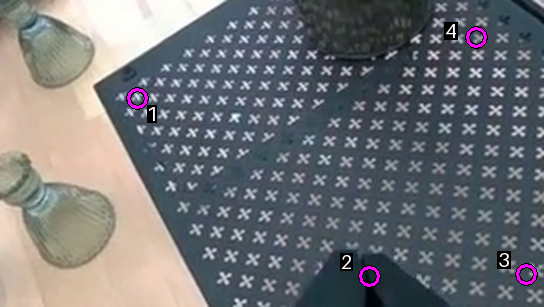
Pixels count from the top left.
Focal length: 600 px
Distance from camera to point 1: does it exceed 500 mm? nope
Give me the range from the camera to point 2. Approximately 92 mm.
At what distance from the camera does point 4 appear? Its depth is about 311 mm.
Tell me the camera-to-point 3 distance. About 238 mm from the camera.
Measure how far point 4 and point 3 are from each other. The distance is about 132 mm.
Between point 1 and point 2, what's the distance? It's about 294 mm.
